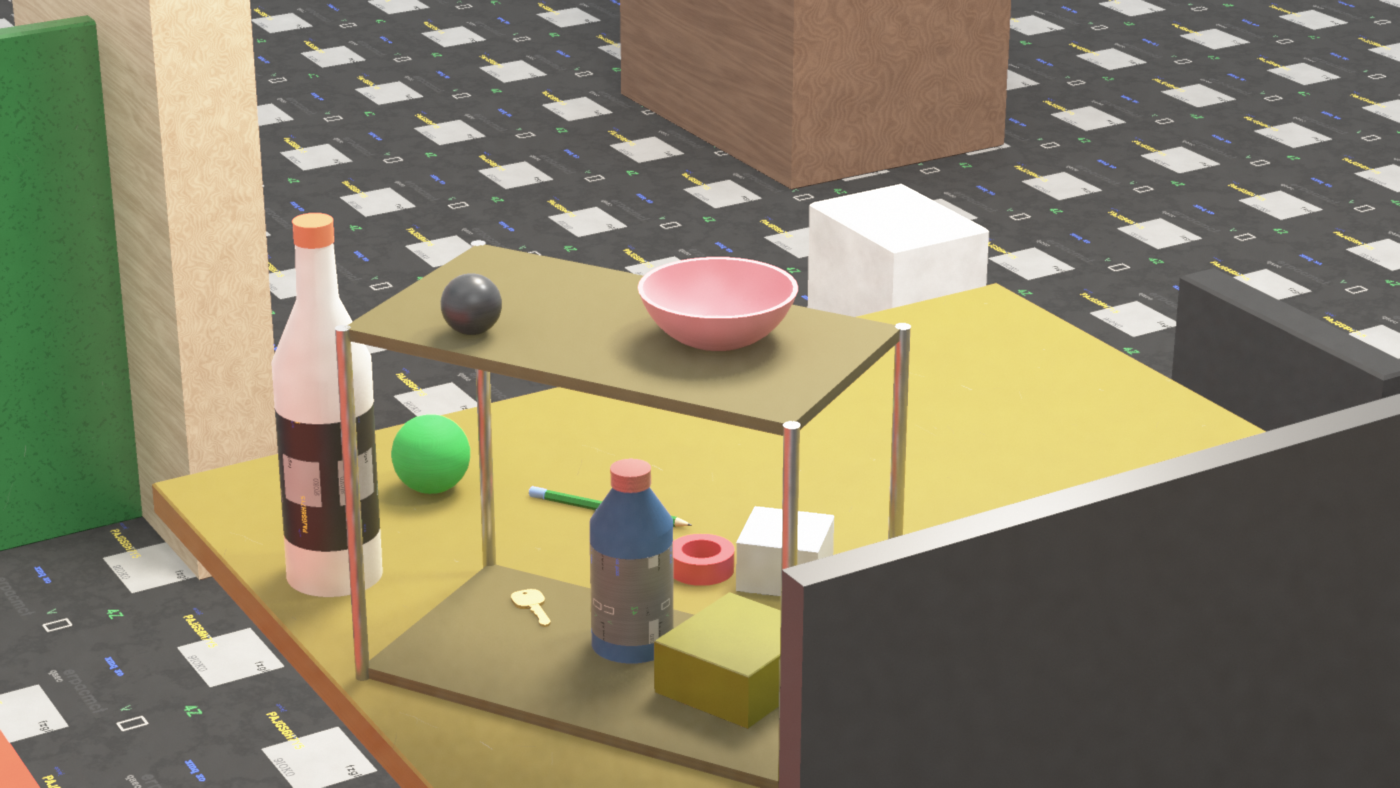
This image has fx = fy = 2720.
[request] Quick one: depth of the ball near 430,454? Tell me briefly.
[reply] In this image, the depth of the ball near 430,454 is roughly 2.26 m.
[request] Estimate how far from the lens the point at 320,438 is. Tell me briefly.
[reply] Seen from the camera, the point at 320,438 lies at a depth of 2.07 m.
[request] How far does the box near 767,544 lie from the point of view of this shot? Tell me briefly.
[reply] The range from the camera to the box near 767,544 is 2.12 m.
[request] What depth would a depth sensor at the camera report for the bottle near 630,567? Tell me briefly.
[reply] The depth of the bottle near 630,567 is 1.99 m.
